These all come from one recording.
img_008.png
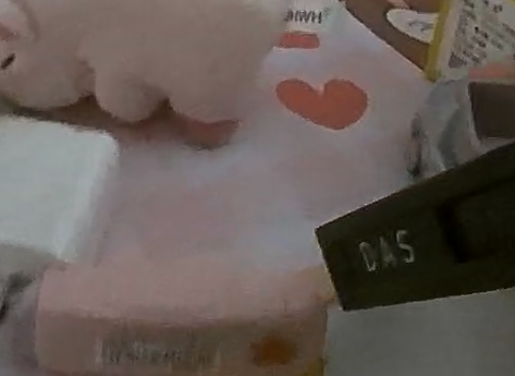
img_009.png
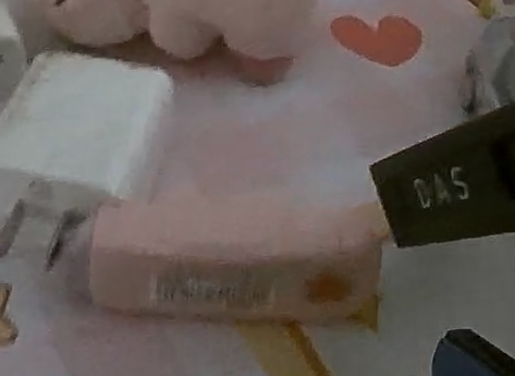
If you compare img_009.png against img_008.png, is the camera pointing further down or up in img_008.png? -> up
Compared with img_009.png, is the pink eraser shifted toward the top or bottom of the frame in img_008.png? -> bottom
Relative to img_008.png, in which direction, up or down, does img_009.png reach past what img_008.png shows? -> down
